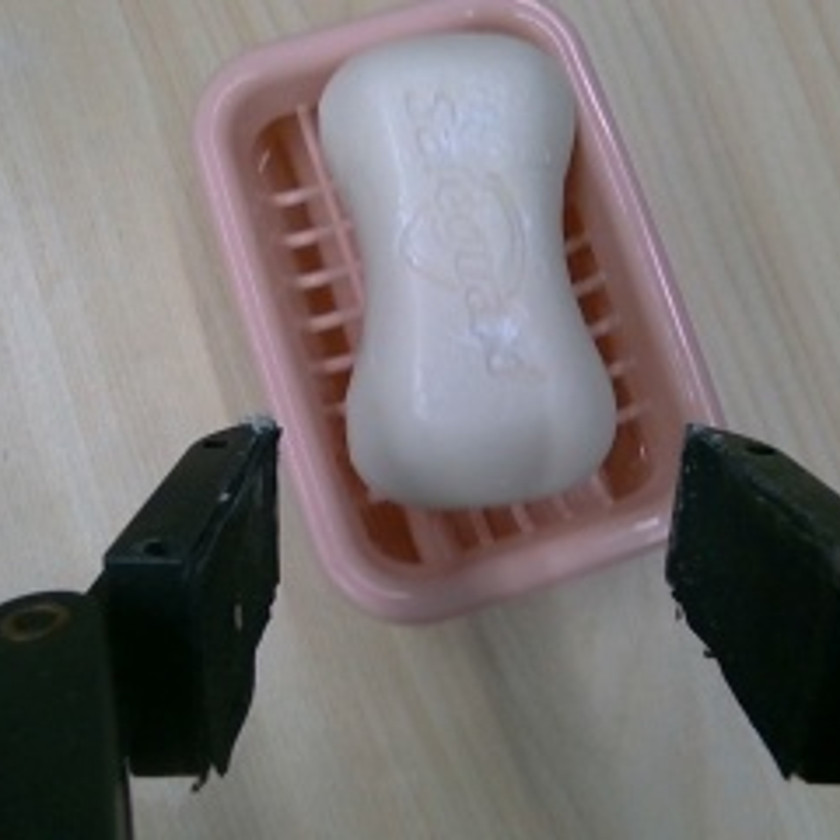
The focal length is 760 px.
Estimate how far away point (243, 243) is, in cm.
15.1
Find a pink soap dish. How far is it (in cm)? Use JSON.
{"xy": [425, 565], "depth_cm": 14.6}
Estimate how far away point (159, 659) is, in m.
0.069
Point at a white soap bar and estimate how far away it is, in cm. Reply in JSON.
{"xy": [481, 393], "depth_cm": 13.3}
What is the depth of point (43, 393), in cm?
18.0
